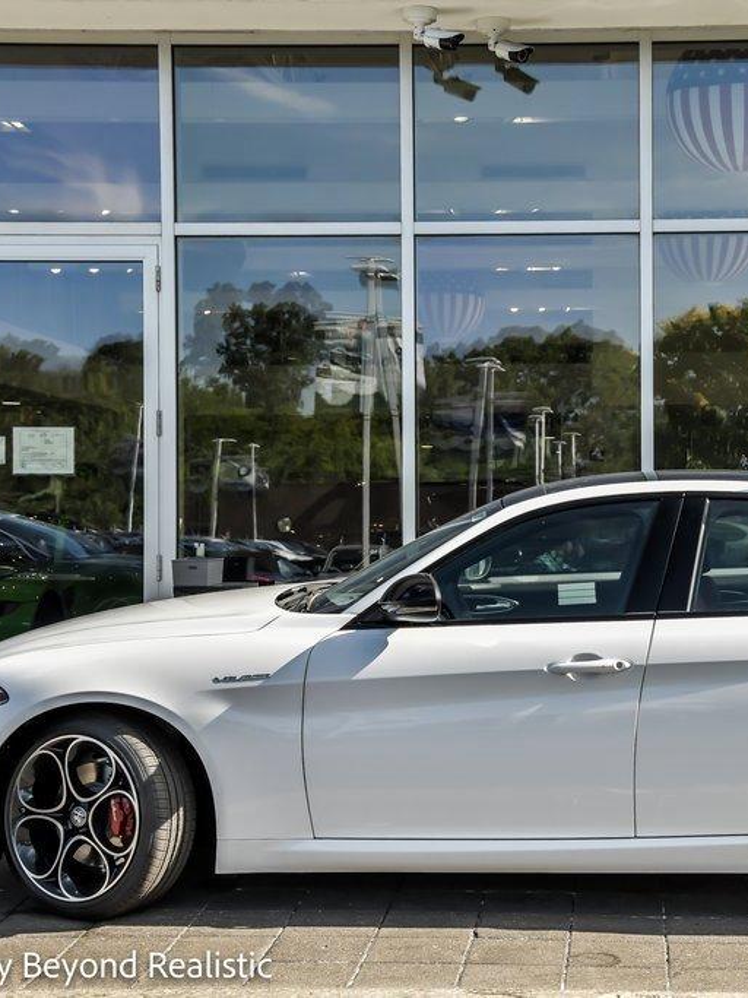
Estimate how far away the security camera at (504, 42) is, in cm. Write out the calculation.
Endpoints: (483, 19), (524, 63)
Actual span ≈ 34.4 cm
Span in the image = sqrt((524 - 483)^2 + (63 - 19)^2) = 60 px
Focal length ≈ 1330 px
Distance = focal length * actual span / span in the image = 1330 * 34.4 / 60 = 762.5 cm
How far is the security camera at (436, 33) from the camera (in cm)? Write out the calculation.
Endpoints: (403, 16), (465, 36)
Actual span ≈ 36.7 cm
Span in the image = sqrt((465 - 403)^2 + (36 - 16)^2) = 65 px
Distance = focal length * actual span / span in the image = 1330 * 36.7 / 65 = 750.9 cm
